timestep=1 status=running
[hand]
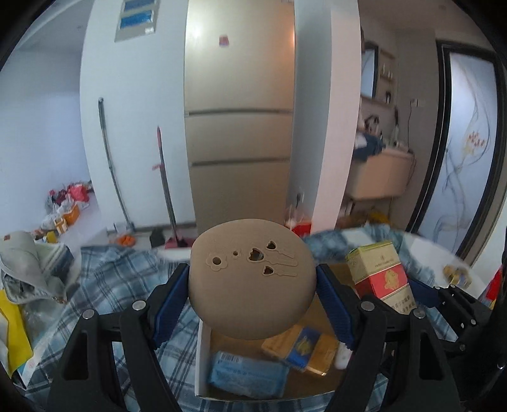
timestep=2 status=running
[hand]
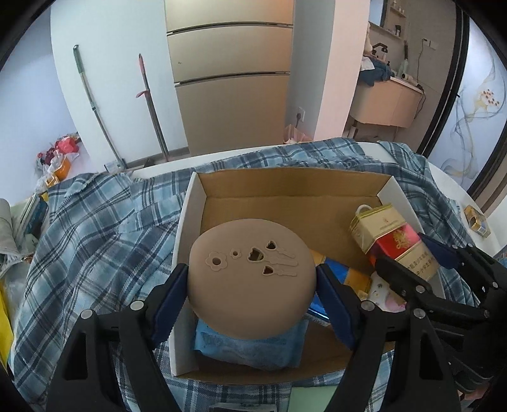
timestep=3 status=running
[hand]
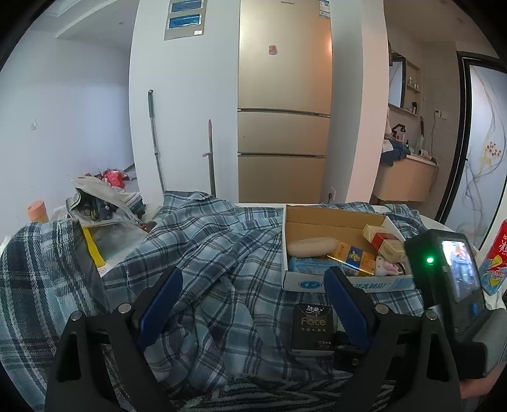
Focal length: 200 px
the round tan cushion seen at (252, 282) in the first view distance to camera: 9.8 cm
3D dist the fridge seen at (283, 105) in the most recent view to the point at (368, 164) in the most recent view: 73.7 cm
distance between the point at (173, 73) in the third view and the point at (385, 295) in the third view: 170.4 cm
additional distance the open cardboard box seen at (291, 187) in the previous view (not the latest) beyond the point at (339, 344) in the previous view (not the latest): 8.2 cm
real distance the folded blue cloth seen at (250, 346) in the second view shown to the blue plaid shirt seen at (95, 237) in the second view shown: 19.4 cm
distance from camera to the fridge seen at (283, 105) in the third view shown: 89.5 cm
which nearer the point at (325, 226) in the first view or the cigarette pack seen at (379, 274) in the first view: The cigarette pack seen at (379, 274) in the first view
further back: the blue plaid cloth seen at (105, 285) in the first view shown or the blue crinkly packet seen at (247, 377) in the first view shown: The blue plaid cloth
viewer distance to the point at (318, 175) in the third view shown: 110.3 cm
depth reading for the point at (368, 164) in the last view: 116.0 cm
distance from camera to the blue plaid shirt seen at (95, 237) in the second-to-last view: 16.4 cm
